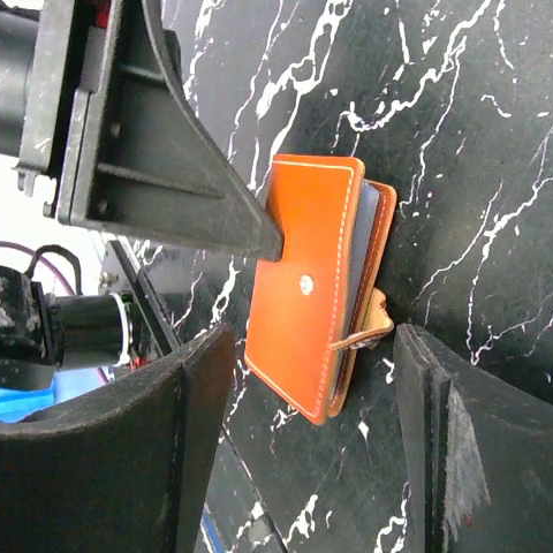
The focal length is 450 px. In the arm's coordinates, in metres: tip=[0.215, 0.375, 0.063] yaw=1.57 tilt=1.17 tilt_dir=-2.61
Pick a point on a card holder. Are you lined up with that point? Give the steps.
Card holder: at (305, 336)
Where the gripper would land if lowered straight down: (382, 328)
Offset right in the image: about -0.033 m
Offset up in the image: about -0.005 m
Image right, in the arm's axes = (cos(yaw), sin(yaw)) = (cos(1.57), sin(1.57)) = (0.001, 1.000)
Image up, in the arm's axes = (-sin(yaw), cos(yaw)) = (-1.000, 0.001)
Move = offset right * image right + offset up * image up = -0.033 * (0.001, 1.000) + (-0.005) * (-1.000, 0.001) = (0.005, -0.033) m
New position = tip + move = (0.215, 0.375) + (0.005, -0.033) = (0.220, 0.342) m
Distance to move = sqrt(0.005^2 + (-0.033)^2) = 0.033 m
Lined up (within 0.02 m)? 0.033 >= 0.02, so no
